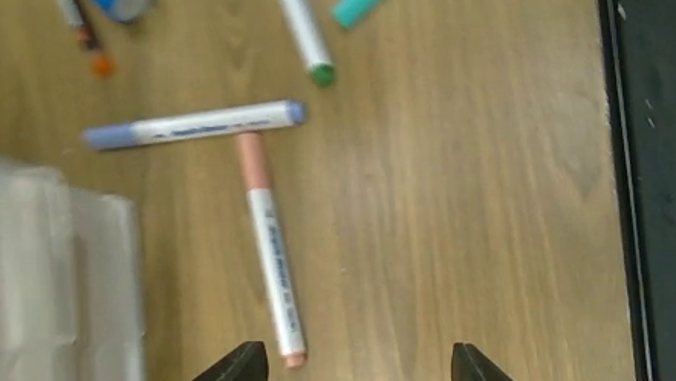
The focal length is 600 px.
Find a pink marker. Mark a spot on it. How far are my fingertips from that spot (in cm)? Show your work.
Where the fingertips would meet: pixel (357, 357), depth ≈ 14.9 cm
Pink marker: pixel (268, 236), depth ≈ 30.7 cm
Ahead = object depth - fingertip depth = 30.7 - 14.9 = 15.8 cm
Right of the fingertips ≈ -5.3 cm
Down from the fingertips ≈ -4.2 cm
Distance = sqrt(ahead^2 + right^2 + down^2) = sqrt(15.8^2 + (-5.3)^2 + (-4.2)^2) = 17.2 cm
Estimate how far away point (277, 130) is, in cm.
31.7
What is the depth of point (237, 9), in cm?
32.2
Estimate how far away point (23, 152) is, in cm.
34.0
